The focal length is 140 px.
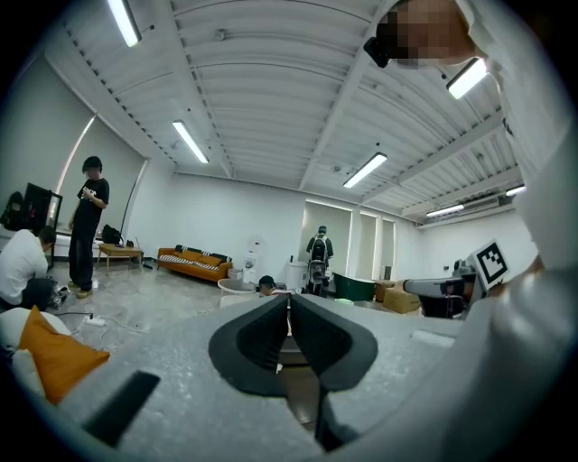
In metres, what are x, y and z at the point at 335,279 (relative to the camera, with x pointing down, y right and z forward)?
(1.350, 1.197, 3.357)

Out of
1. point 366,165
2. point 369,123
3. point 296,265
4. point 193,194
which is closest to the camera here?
point 369,123

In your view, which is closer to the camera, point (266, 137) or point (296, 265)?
point (266, 137)

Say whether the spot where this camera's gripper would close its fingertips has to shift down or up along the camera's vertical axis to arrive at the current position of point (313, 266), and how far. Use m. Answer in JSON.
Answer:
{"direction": "down", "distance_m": 0.671}

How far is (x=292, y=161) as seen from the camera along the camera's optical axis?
2748mm

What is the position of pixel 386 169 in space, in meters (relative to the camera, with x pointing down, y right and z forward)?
(-1.209, 1.989, 2.325)

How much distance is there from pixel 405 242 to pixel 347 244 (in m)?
2.582

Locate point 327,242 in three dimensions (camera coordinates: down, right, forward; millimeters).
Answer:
(283, 741, 2631)

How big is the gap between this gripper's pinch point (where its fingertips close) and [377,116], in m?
2.298

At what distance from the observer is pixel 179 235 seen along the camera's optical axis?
3.122m

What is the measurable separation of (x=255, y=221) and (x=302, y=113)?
2619 mm

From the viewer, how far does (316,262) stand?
2.460m

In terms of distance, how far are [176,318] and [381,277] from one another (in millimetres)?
5301

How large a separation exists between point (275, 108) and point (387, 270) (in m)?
5.372

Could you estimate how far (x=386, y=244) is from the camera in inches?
161.65

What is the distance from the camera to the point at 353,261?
3.819 meters

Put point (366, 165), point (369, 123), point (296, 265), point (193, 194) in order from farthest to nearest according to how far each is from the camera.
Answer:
point (193, 194)
point (296, 265)
point (366, 165)
point (369, 123)

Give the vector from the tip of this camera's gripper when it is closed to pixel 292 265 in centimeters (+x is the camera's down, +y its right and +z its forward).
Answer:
(77.6, 4.3, 281.5)

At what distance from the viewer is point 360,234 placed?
4.035 m

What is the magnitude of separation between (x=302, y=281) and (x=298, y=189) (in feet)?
7.655

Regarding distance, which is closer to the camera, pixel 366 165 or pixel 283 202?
pixel 366 165

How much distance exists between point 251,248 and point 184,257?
1.700m

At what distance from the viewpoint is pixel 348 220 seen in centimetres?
402.0

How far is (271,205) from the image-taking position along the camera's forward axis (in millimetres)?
3600

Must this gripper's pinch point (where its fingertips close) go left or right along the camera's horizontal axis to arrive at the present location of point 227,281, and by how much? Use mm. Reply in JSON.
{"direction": "left", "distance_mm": 993}

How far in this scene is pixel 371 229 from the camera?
4.132 meters

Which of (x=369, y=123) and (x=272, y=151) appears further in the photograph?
(x=272, y=151)
